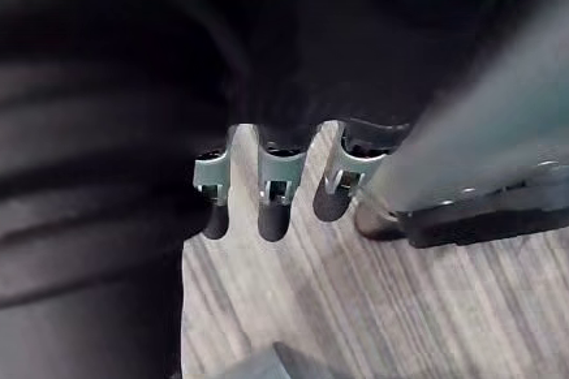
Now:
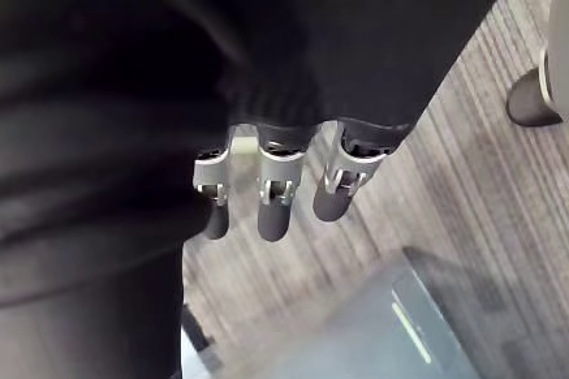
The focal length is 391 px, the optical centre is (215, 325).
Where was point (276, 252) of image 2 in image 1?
hidden
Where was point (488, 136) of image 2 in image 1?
[341, 246]
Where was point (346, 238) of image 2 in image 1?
[220, 329]
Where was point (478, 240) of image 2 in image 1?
[339, 340]
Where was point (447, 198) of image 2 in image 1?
[309, 298]
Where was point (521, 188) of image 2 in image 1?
[372, 294]
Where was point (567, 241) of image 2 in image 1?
[414, 346]
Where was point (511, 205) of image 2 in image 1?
[364, 309]
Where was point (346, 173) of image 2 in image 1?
on the gripper
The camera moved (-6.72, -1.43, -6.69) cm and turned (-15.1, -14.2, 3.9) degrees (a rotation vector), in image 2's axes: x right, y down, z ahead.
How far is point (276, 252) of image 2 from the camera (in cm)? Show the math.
Match in image 1: hidden, so can't triangulate
Depth: about 73.5 cm
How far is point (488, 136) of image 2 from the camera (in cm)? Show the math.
Match in image 1: (341, 246)
Lens distortion: small
With the camera's turn undone = (341, 246) rotated by (15.1, 14.2, -3.9) degrees = (470, 96)
Parallax in y = 96 - 136 = -40 px
Pixels from centre = 96 - 325 = -229 px
Depth = (focal length * move down - pixels from centre * move ahead) / parallax = (391 * (-1.43) - (-229) * (-6.69)) / (-40) = (-559.13 - 1532.01) / (-40) = -2091.14 / (-40) = 52.3 cm
